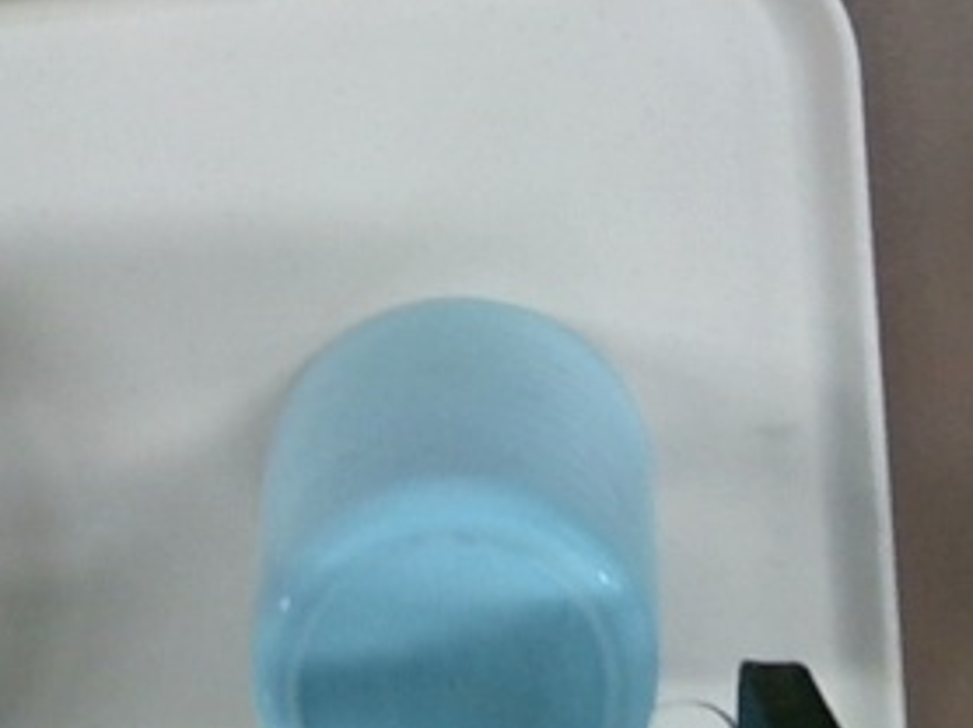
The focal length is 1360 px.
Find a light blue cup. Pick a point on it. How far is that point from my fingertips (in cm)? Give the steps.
Where the fingertips would meet: pixel (342, 692), depth ≈ 16.4 cm
Light blue cup: pixel (460, 530), depth ≈ 18.4 cm
Ahead = object depth - fingertip depth = 18.4 - 16.4 = 2.0 cm
Right of the fingertips ≈ 1.5 cm
Down from the fingertips ≈ -1.5 cm
Distance = sqrt(ahead^2 + right^2 + down^2) = sqrt(2.0^2 + 1.5^2 + (-1.5)^2) = 2.9 cm
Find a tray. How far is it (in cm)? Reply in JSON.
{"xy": [40, 225], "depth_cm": 26.1}
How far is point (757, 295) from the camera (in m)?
0.26
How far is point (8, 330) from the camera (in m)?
0.26
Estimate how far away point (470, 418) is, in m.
0.21
